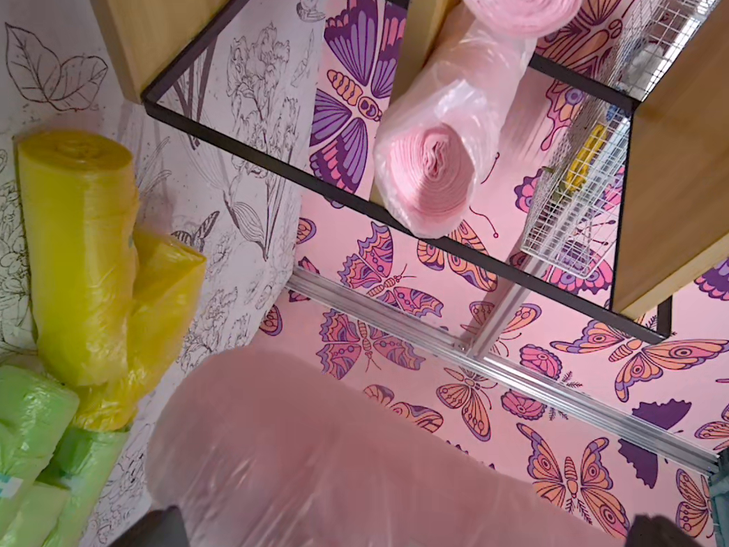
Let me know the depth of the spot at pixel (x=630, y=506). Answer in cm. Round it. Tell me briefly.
The z-distance from the camera to the spot at pixel (x=630, y=506) is 83 cm.
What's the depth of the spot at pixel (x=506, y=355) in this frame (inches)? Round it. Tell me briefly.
From the lens, the spot at pixel (x=506, y=355) is about 38 in away.
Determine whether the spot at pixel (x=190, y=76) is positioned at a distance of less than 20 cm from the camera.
No.
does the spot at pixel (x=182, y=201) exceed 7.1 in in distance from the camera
Yes.
